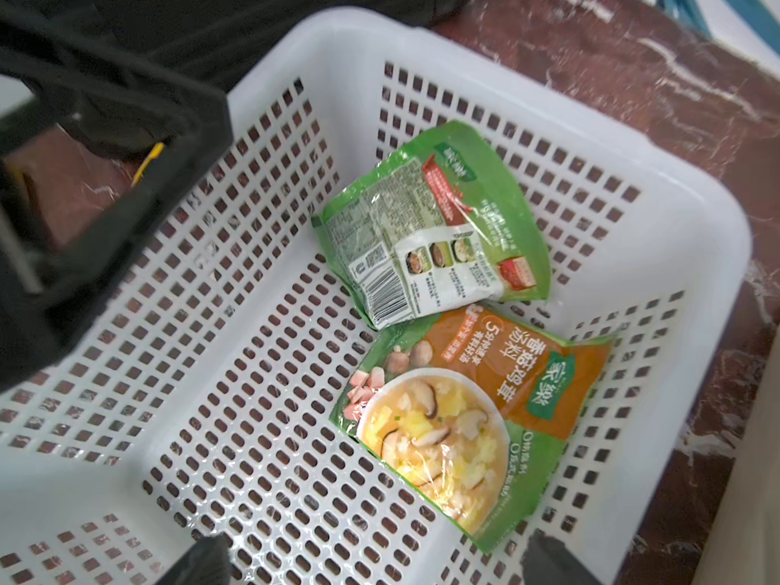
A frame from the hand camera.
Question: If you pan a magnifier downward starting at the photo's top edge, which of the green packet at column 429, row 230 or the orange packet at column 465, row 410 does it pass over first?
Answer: The green packet

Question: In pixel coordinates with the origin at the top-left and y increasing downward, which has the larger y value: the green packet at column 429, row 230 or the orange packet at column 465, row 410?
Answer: The orange packet

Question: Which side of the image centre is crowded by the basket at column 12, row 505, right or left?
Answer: Left

